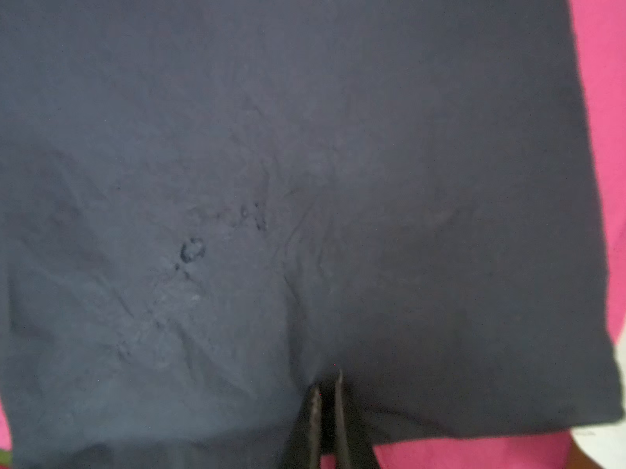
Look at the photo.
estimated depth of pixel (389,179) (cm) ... 9
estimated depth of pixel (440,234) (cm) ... 9
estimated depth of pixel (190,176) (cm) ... 9
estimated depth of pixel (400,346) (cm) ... 9
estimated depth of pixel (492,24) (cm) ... 8
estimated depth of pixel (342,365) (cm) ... 8
